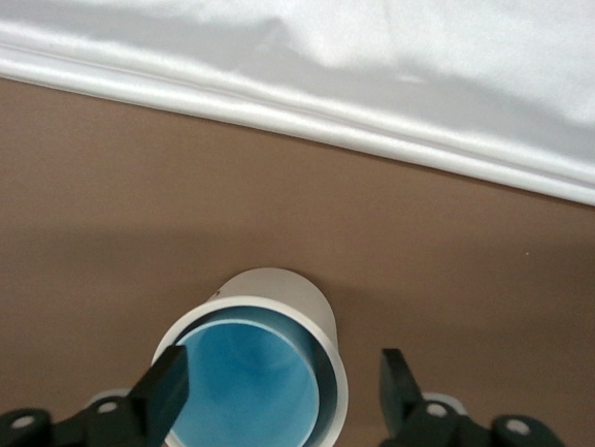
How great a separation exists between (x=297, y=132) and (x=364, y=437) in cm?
20.7

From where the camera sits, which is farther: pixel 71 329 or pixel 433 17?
pixel 71 329

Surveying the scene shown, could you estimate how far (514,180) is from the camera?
9.40 inches

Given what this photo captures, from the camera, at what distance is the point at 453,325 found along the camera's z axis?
0.256m

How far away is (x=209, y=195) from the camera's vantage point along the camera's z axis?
0.854 ft

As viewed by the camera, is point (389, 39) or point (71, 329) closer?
point (389, 39)

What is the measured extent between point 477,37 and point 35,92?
28.2cm

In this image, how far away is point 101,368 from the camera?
0.915ft

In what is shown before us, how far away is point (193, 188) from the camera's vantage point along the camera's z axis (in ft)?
0.856

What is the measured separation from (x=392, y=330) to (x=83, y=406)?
22.1 cm

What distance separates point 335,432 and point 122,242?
7.09 inches

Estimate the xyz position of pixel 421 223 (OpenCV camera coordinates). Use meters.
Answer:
(0.078, 0.000, 0.251)

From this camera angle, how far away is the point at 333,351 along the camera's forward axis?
0.177 metres

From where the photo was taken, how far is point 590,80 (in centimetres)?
23.3

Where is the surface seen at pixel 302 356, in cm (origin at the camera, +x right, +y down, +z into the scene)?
(0.2, 5.7, 17.2)

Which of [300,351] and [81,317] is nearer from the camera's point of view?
[300,351]

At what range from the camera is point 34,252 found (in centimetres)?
27.4

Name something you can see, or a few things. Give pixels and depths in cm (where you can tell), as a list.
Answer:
- white mug (297, 297)
- blue cup (248, 392): 23.2 cm
